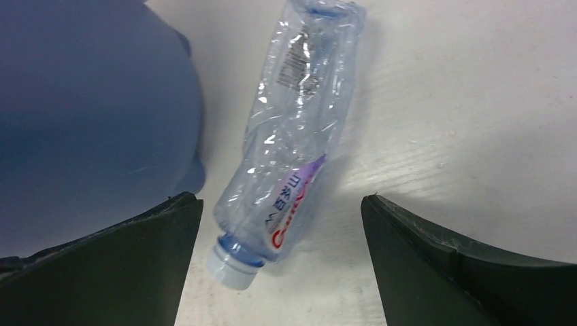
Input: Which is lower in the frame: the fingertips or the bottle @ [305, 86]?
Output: the fingertips
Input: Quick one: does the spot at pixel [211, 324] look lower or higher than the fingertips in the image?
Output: lower
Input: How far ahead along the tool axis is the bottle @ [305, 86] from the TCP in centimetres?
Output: 8.3 centimeters
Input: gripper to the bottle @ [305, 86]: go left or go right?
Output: right
